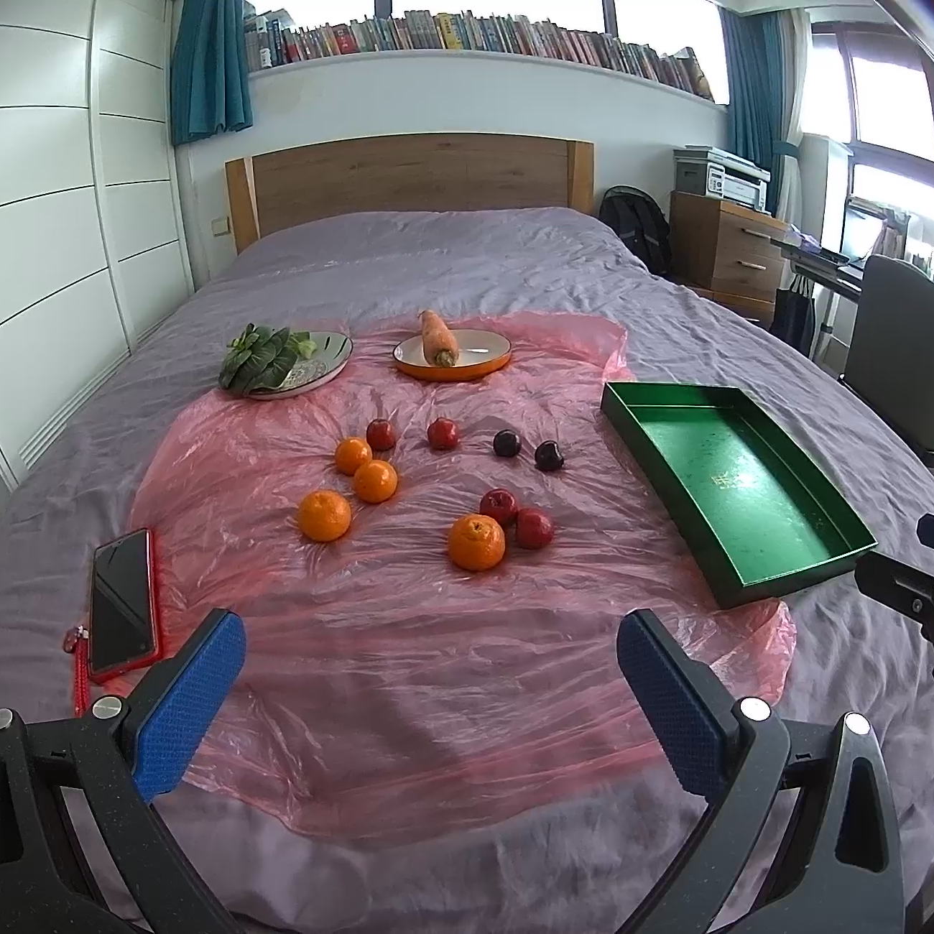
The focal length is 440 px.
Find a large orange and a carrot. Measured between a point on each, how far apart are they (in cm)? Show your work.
Large orange: pixel (474, 537), depth ≈ 32.6 cm
Carrot: pixel (438, 342), depth ≈ 57.5 cm
Gap across the image ≈ 23.2 cm
Depth gap = 57.5 - 32.6 = 24.9 cm
Distance = √(gap across the image² + depth gap²) = √(23.2² + 24.9²) = 34.0 cm
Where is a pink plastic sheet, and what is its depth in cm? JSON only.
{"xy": [407, 698], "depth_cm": 24.8}
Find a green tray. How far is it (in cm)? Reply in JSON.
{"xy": [766, 526], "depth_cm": 33.1}
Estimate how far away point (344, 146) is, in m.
1.383
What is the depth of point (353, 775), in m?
0.214
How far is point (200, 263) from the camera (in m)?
1.665
